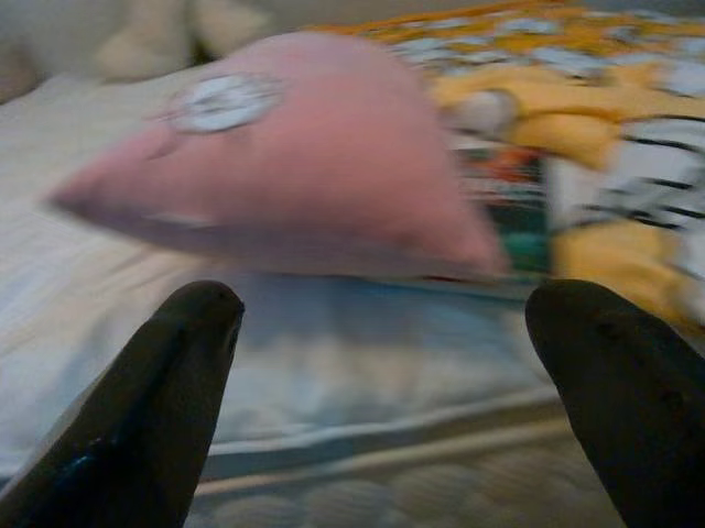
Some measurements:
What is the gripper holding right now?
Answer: The gripper isn't holding anything; its fingers are open and empty.
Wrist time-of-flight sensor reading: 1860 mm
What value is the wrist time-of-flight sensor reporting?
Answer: The wrist time-of-flight sensor is reporting 1860 mm.
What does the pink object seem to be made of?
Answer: Soft fabric
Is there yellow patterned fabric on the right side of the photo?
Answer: Yes, there is yellow patterned fabric on the right.
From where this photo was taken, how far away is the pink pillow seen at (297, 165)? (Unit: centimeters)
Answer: 25.9cm.
